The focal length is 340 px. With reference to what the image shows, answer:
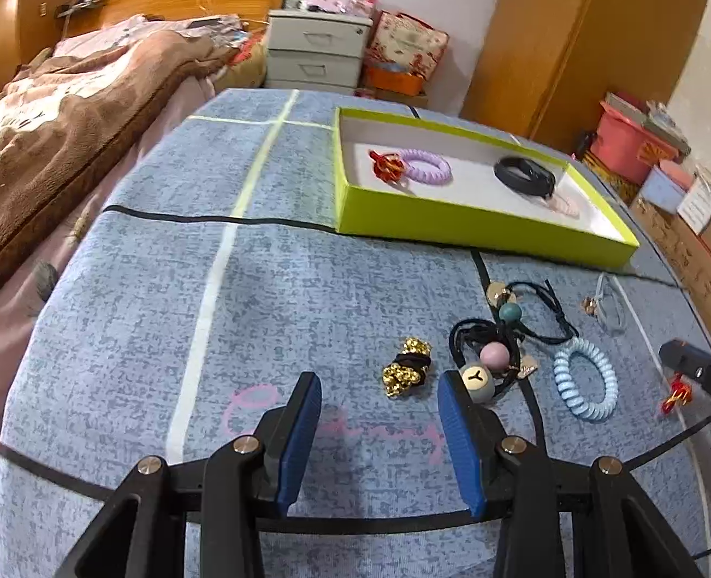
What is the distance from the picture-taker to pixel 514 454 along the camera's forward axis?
0.07 m

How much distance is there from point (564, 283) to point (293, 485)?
0.746 feet

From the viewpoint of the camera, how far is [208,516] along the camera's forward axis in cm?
5.2

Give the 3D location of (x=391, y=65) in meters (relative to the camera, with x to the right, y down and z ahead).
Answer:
(0.151, -1.057, 1.328)

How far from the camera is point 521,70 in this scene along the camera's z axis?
0.98 metres

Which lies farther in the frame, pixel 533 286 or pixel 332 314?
pixel 533 286

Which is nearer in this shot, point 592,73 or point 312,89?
point 592,73

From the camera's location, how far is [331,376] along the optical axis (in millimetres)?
141

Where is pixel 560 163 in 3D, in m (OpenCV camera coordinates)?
(0.237, -0.148, 0.320)

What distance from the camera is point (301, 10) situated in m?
1.10

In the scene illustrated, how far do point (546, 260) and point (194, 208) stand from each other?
0.25m

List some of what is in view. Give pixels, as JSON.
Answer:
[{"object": "wardrobe", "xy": [574, 27]}, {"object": "brown blanket", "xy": [45, 136]}]

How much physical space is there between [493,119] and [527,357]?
55.14 inches

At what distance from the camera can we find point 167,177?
0.21 metres

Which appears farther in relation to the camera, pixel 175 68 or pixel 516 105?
pixel 516 105

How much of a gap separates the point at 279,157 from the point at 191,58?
66.3cm

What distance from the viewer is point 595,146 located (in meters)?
0.88

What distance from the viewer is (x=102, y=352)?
0.393ft
